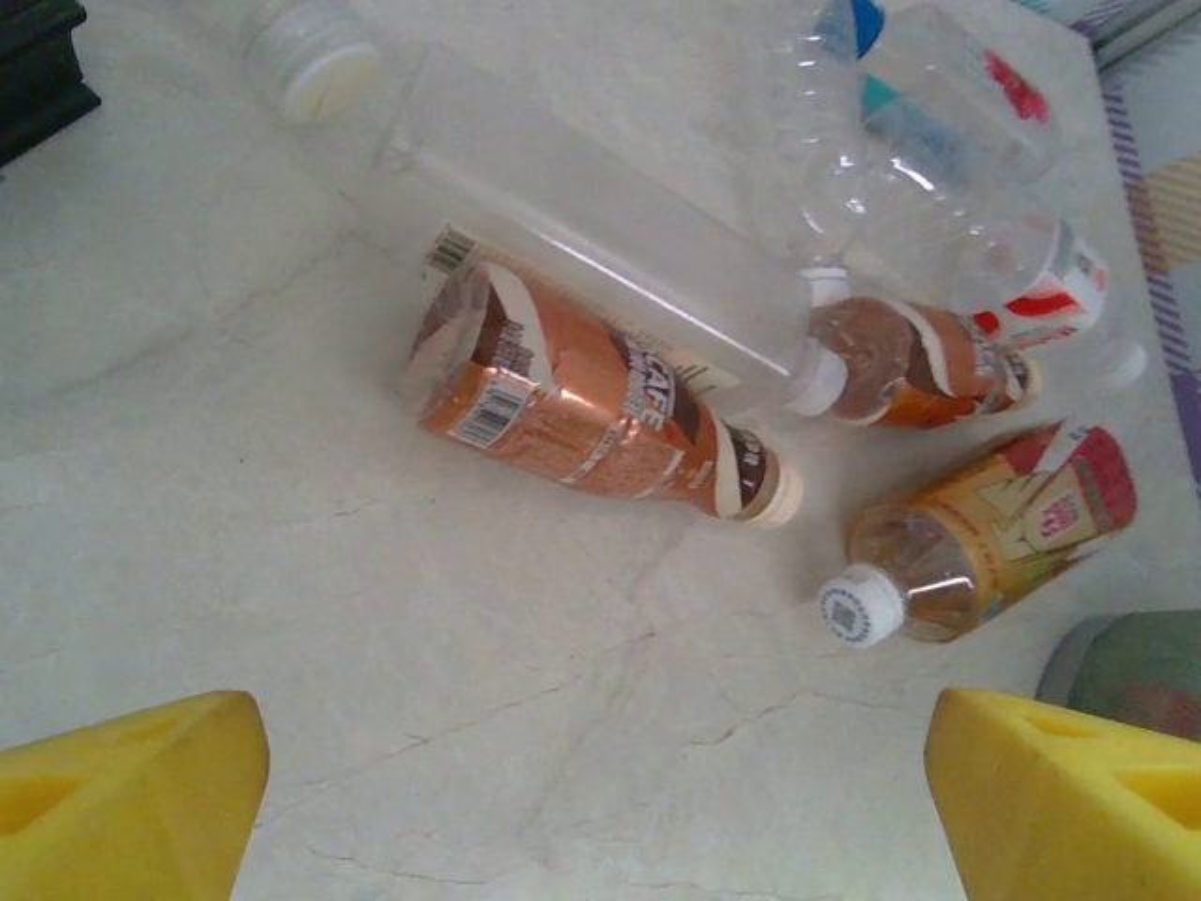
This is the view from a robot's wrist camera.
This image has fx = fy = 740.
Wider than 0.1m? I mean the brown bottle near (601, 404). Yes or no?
No.

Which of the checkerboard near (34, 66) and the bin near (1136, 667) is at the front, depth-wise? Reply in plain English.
In the depth comparison of the checkerboard near (34, 66) and the bin near (1136, 667), the closer one is the checkerboard.

